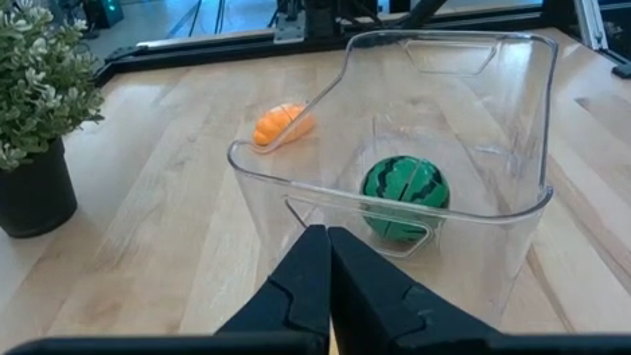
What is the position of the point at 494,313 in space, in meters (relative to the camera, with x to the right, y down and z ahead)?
(0.109, 0.084, 0.273)

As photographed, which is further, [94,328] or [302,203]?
[94,328]

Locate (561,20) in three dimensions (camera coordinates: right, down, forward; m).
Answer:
(0.374, -0.239, 0.677)

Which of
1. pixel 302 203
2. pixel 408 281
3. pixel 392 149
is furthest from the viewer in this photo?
pixel 392 149

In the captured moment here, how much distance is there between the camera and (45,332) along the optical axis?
0.952 ft

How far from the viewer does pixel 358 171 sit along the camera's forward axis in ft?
1.38

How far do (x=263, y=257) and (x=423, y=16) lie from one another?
20.58 inches

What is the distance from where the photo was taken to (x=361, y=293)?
0.243ft

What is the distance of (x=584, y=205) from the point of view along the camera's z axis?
0.35m

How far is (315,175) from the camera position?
41.9cm

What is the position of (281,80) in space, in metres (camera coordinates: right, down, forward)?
(-0.050, -0.142, 0.631)

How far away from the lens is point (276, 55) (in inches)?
28.52

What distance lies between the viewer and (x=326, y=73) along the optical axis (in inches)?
25.07

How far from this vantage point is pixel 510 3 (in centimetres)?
76.9

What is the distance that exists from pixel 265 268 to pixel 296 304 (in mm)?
263

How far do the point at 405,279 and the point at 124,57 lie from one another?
0.81 metres

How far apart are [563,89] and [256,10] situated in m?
2.88

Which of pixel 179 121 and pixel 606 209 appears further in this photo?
pixel 179 121

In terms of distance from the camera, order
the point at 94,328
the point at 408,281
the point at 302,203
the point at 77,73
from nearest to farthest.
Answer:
the point at 408,281 → the point at 302,203 → the point at 94,328 → the point at 77,73

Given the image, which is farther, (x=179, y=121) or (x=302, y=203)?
(x=179, y=121)

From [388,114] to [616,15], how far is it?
45.3 cm

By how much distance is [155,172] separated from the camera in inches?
17.83

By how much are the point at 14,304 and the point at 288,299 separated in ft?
1.12
